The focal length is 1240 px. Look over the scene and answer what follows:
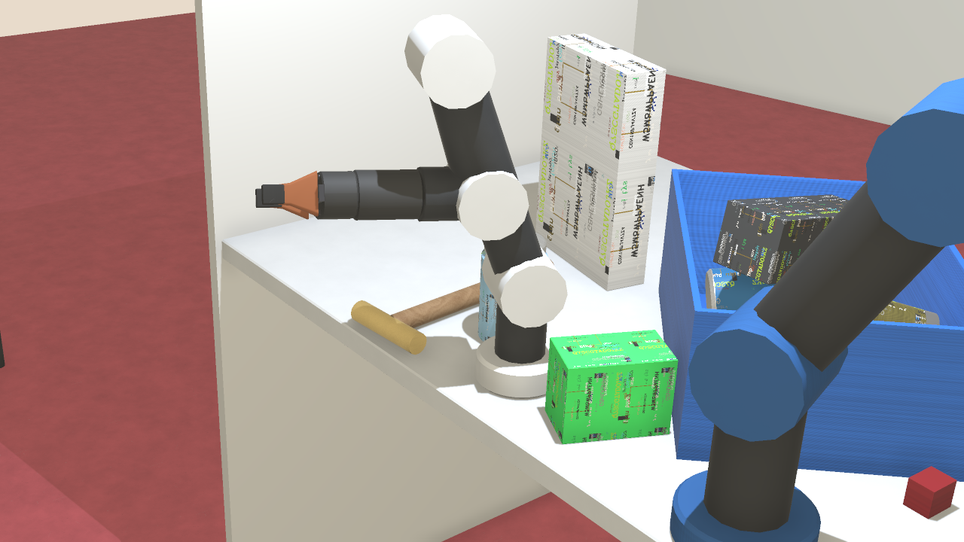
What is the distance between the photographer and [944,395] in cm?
121.1

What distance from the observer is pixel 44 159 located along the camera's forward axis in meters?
3.96

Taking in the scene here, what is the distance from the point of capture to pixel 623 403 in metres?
1.28

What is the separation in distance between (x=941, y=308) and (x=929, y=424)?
20.0cm

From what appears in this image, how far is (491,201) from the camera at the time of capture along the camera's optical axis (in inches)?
49.73

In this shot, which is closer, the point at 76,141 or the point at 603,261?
the point at 603,261

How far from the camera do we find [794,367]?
999 millimetres

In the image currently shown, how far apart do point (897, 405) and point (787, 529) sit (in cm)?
20.2

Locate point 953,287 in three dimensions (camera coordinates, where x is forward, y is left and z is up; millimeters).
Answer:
(1338, -510, -18)

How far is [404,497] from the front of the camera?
2147 mm

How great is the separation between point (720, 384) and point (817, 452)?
263mm

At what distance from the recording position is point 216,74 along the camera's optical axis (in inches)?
64.01

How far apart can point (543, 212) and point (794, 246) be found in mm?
496

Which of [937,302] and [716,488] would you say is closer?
[716,488]

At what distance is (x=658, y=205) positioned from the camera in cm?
190.5

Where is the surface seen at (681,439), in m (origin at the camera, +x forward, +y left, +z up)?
(1.256, -0.202, -0.171)

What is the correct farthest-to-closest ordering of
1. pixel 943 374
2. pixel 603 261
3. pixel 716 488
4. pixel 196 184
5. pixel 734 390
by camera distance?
1. pixel 196 184
2. pixel 603 261
3. pixel 943 374
4. pixel 716 488
5. pixel 734 390
